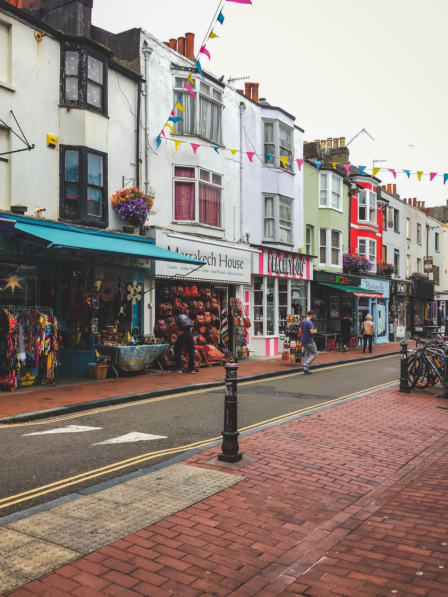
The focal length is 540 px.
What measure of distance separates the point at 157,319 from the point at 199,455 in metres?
10.6

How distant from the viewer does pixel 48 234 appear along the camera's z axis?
466 inches

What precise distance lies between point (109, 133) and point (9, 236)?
16.9ft

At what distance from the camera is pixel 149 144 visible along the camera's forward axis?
1687 centimetres

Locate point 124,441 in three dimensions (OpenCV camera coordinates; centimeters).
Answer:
(-134, 193, 736)

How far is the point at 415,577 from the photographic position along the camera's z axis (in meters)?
3.74

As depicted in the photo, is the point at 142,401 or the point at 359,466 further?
the point at 142,401

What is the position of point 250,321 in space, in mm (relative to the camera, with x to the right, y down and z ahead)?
(1063, 909, 21485)

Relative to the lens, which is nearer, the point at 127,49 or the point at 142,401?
the point at 142,401

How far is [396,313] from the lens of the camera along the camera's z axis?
126ft

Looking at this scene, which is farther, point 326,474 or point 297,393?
point 297,393

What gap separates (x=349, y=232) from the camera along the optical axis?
1219 inches

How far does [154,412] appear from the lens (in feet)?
31.7

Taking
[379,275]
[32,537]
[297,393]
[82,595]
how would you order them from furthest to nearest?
[379,275], [297,393], [32,537], [82,595]

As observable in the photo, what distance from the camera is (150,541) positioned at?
13.7 ft

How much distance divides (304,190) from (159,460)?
21541mm

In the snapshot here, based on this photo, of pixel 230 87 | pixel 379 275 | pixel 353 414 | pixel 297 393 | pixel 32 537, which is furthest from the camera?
pixel 379 275

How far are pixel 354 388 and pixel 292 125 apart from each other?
48.8 ft

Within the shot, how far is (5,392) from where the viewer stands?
11413 millimetres

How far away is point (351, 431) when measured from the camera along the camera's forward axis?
27.5ft

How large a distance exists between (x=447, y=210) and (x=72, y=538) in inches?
2348

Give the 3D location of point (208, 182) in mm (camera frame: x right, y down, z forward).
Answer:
(-531, -4118, 19165)

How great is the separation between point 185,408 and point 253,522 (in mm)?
5454
